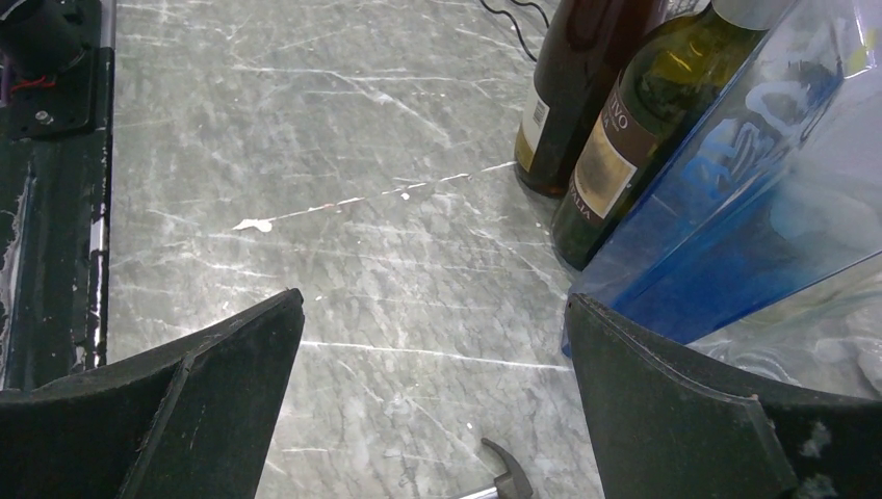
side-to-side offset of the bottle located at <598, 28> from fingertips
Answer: 0.096 m right.
